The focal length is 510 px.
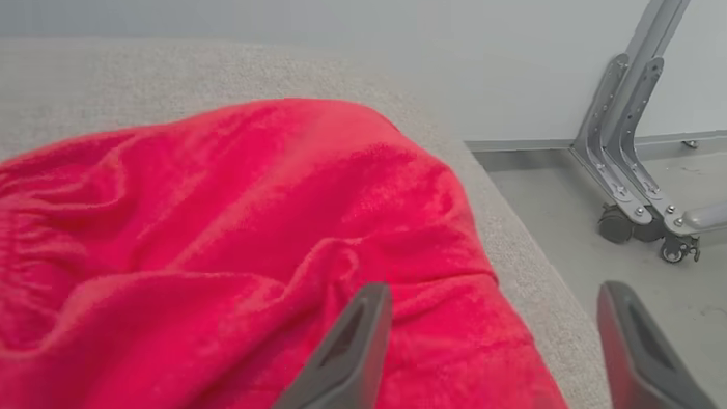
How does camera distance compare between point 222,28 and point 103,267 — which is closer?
point 103,267

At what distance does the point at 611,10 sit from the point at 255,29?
47.8 cm

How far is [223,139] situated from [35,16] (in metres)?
0.51

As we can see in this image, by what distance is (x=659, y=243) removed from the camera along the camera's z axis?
30.84 inches

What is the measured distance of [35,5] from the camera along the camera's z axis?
1.839ft

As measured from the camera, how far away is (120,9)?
0.58 meters

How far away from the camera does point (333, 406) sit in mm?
77

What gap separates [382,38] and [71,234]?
0.55m

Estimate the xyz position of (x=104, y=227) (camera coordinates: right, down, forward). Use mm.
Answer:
(-68, 7, 155)

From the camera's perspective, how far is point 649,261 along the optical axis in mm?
761

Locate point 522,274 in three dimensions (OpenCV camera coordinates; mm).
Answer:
(67, 29, 208)

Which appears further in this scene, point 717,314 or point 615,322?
point 717,314

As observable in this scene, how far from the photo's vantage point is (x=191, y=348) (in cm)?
12.8

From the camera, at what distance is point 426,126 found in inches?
11.21

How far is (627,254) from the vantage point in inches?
30.18

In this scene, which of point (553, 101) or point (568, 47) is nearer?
point (568, 47)

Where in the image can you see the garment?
[132, 300]

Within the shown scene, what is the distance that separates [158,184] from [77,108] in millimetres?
98
